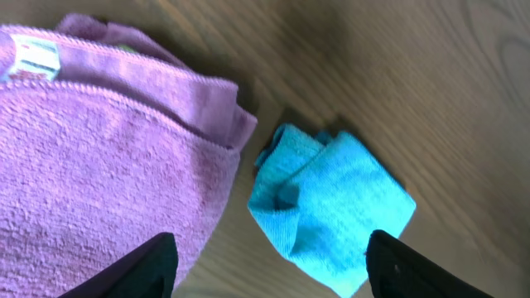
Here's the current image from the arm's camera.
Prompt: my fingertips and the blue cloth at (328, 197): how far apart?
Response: 165 mm

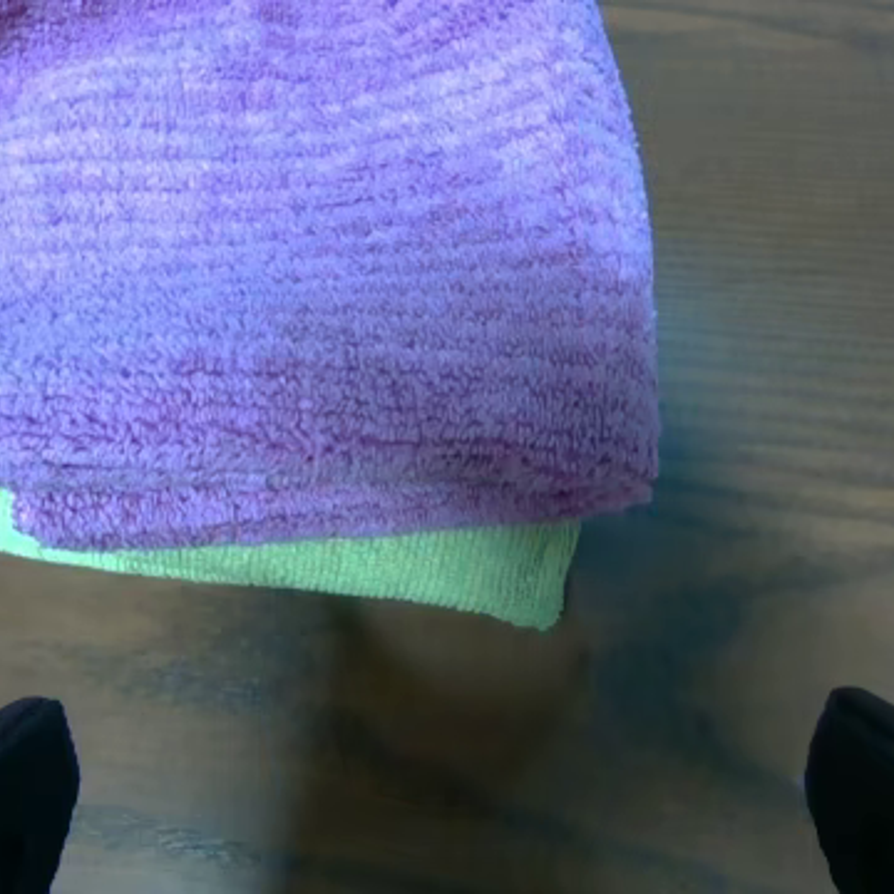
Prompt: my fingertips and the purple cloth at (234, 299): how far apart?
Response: 90 mm

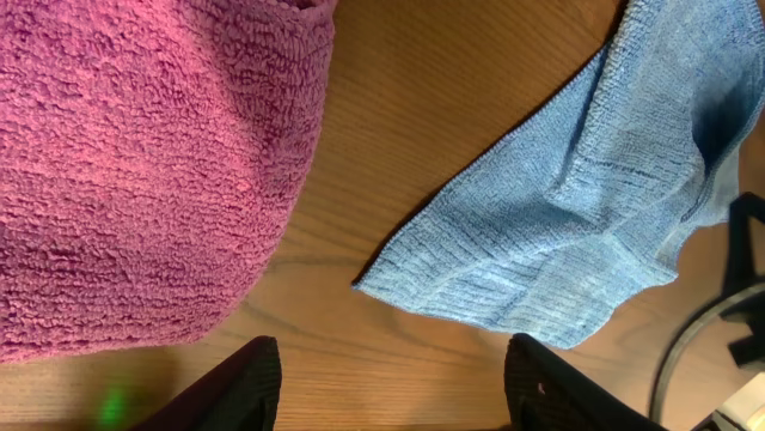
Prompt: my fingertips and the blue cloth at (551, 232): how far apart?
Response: 237 mm

